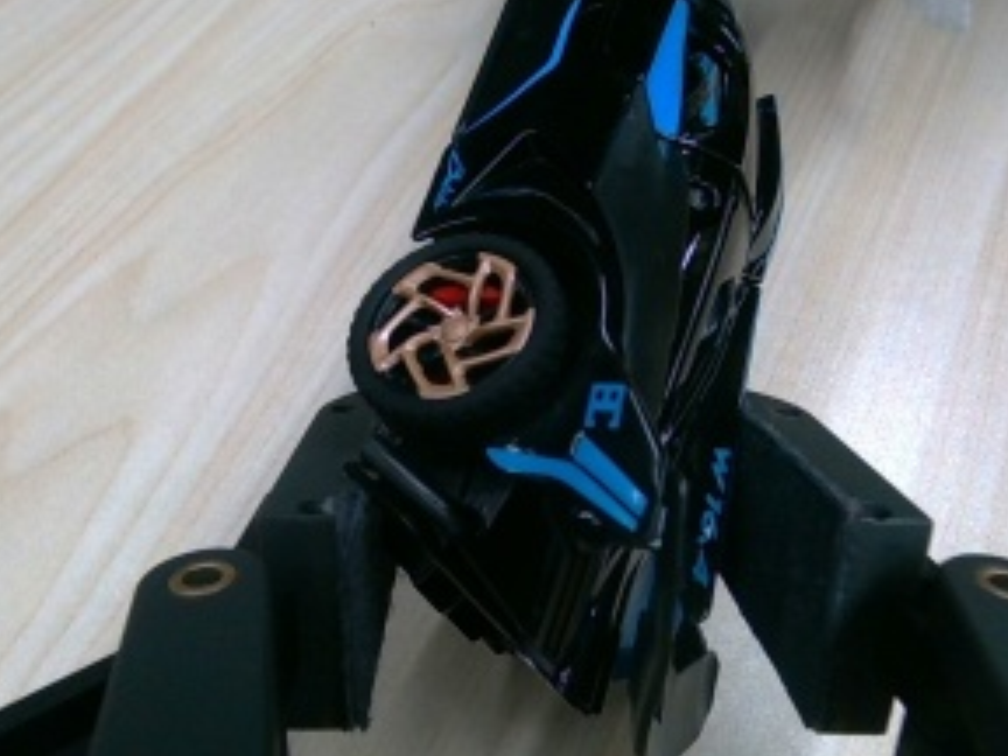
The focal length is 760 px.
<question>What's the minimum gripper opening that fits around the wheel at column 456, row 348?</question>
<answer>20 millimetres</answer>
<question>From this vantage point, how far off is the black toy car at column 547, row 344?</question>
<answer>67 millimetres</answer>
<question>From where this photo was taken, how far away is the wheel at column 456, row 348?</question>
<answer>69 millimetres</answer>
